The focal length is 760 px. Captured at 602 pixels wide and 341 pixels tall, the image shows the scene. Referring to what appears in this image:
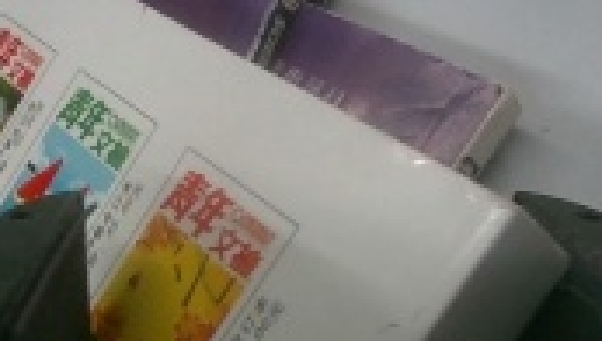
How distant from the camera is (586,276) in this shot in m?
0.076

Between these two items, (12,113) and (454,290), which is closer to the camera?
(454,290)

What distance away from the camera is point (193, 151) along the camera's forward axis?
92 mm

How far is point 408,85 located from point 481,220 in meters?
0.057

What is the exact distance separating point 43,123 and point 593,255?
80 mm

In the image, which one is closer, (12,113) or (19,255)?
(19,255)

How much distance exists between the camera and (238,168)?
0.087 metres

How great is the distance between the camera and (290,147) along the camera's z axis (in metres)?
0.084

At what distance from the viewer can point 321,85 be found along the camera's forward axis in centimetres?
13.3

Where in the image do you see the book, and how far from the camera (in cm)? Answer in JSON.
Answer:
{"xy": [19, 127], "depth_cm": 12.1}

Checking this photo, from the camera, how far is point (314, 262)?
0.077 meters

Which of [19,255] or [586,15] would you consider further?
[586,15]

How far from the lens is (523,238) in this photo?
71mm

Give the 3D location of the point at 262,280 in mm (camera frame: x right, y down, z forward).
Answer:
(-4, 12, 79)

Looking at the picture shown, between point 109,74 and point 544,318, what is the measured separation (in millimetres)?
66

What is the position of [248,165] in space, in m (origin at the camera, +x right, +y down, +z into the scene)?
(-0.006, -0.001, 0.086)

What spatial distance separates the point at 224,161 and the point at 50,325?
0.090 ft

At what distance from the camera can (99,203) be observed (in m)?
0.098
